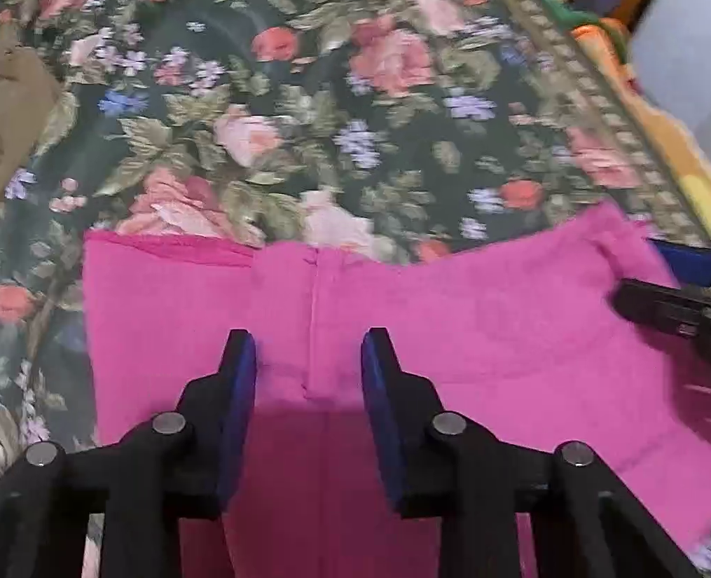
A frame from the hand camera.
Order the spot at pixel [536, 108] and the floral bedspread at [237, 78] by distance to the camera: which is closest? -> floral bedspread at [237, 78]
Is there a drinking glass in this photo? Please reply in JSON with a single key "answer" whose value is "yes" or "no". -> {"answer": "no"}
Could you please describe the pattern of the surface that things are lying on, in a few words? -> Flowers and leaves on dark green
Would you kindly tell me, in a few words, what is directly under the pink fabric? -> A floral-patterned fabric
